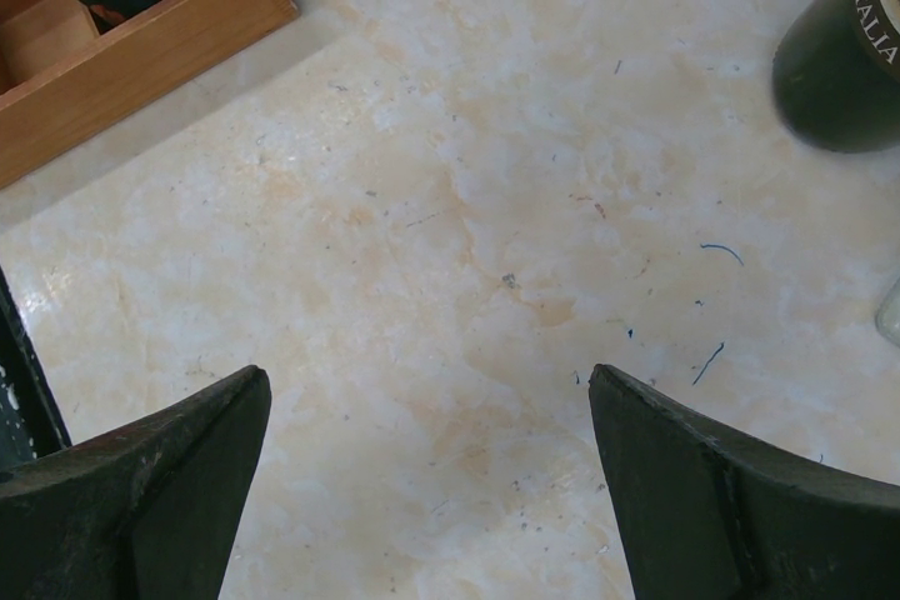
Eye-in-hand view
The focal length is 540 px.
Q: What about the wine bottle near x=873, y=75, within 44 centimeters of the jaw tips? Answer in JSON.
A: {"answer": true}
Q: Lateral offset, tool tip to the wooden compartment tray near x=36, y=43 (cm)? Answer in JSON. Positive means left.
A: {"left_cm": 23.6}
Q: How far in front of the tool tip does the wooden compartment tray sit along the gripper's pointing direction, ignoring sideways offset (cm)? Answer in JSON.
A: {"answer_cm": 24.1}
